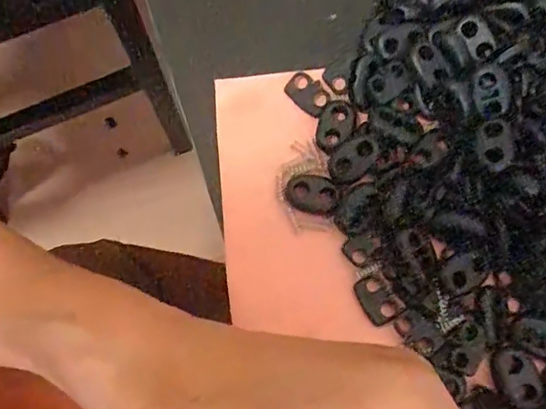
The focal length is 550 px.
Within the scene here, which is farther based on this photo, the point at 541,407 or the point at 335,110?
the point at 335,110

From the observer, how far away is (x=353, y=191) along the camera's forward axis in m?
0.211

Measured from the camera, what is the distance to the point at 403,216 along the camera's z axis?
206 mm

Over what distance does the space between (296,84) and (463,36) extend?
2.65 inches

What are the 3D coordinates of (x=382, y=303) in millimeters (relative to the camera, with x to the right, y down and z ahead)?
(40, 36, 202)

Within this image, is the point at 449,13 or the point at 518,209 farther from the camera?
the point at 449,13

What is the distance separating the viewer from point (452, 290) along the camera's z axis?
0.198m

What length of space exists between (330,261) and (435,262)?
3.9cm

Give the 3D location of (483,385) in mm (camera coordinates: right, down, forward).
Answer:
(73, 63, 191)

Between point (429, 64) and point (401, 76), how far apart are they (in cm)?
1.1

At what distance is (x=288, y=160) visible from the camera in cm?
21.8

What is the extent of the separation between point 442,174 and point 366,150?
1.17 inches

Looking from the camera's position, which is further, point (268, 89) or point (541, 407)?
point (268, 89)

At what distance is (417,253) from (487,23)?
9.6cm

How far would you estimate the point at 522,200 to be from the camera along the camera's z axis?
0.198 metres

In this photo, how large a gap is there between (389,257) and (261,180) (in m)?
0.057

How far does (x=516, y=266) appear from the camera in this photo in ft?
0.638

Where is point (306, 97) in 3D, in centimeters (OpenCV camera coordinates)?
(1.3, -4.3, 22.0)

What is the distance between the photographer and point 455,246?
0.201m

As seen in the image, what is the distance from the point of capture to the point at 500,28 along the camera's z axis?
0.709 ft

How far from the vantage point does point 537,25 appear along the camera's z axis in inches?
8.58
